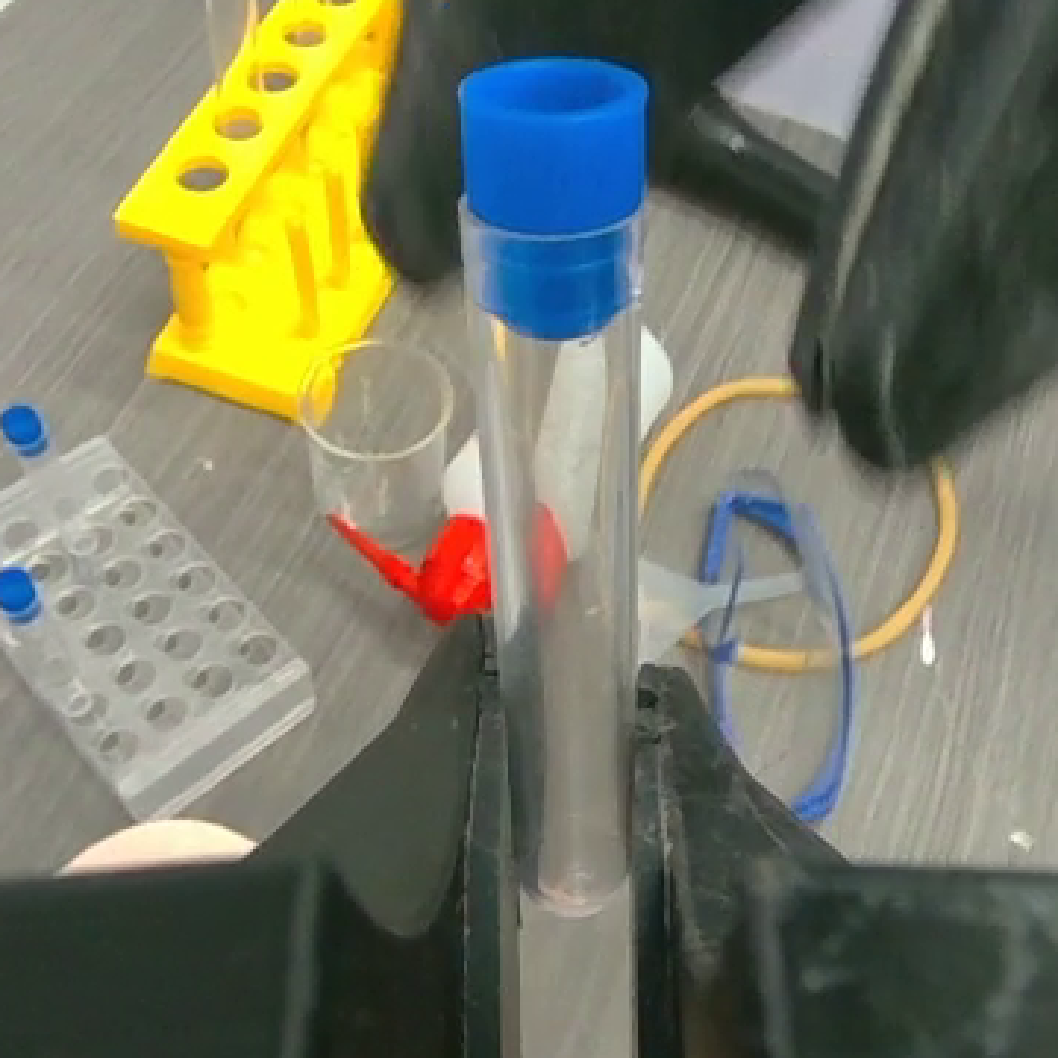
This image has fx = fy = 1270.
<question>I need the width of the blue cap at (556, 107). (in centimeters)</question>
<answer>1.2 centimeters</answer>
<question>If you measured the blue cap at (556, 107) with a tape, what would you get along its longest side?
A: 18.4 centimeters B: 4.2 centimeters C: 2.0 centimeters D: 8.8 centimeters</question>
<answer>C: 2.0 centimeters</answer>
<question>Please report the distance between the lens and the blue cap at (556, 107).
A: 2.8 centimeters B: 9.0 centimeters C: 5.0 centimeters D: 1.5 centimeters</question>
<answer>B: 9.0 centimeters</answer>
